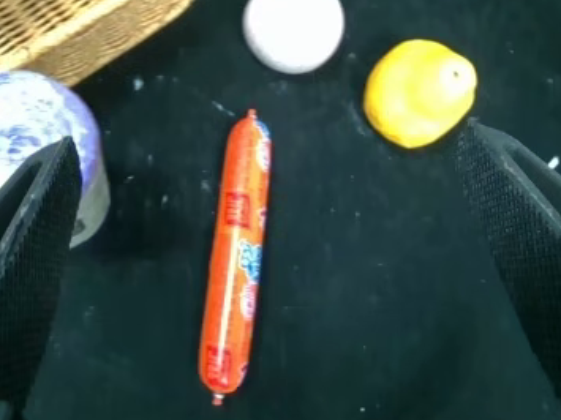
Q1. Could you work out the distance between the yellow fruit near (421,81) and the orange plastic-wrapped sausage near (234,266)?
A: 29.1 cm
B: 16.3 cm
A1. B

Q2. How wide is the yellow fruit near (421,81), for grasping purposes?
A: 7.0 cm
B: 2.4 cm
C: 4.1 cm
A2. A

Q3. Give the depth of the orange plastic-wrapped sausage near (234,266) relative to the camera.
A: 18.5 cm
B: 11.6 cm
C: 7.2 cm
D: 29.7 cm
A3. D

